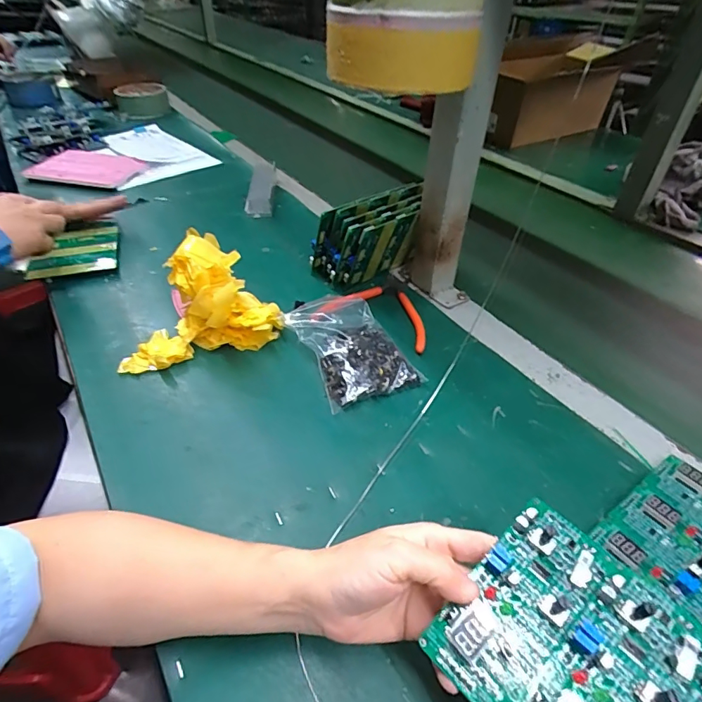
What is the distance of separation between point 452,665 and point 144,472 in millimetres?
275

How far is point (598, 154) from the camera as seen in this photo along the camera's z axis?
1177 millimetres

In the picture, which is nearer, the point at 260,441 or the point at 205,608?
the point at 205,608

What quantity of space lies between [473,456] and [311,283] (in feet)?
1.045

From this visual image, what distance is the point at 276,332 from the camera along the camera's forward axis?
51.2cm

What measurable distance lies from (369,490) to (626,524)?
197 mm

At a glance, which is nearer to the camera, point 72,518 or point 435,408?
point 72,518

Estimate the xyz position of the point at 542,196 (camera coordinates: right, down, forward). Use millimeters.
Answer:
(332, -267, 792)

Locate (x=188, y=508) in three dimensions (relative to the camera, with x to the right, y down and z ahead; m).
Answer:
(-0.126, 0.122, 0.356)

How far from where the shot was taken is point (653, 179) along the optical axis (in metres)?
0.733

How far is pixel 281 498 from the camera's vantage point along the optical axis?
1.205ft

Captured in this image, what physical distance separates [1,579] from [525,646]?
0.910ft

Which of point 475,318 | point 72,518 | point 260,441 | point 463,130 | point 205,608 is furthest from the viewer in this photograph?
point 475,318

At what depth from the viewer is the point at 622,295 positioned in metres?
0.579

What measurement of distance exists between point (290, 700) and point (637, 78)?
171.7cm

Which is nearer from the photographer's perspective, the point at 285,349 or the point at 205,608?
the point at 205,608

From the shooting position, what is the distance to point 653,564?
32.3 centimetres

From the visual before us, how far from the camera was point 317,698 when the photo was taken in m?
0.271

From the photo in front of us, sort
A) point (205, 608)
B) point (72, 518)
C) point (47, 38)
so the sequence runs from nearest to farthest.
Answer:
point (205, 608) < point (72, 518) < point (47, 38)

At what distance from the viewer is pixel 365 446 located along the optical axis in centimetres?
40.8

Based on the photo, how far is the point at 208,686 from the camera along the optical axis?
0.274 m

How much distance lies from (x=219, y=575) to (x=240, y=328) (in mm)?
277

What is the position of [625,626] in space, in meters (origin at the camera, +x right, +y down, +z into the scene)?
(0.138, 0.138, 0.229)
